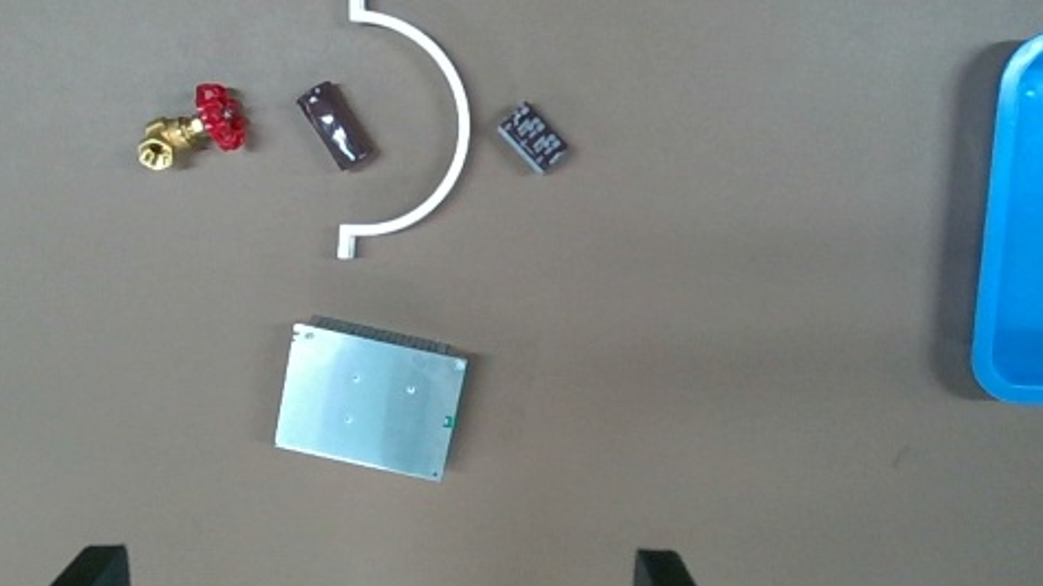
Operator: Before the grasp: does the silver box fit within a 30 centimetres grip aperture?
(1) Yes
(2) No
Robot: 1
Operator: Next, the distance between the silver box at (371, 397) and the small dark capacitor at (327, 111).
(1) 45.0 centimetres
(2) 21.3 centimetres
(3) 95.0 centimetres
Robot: 2
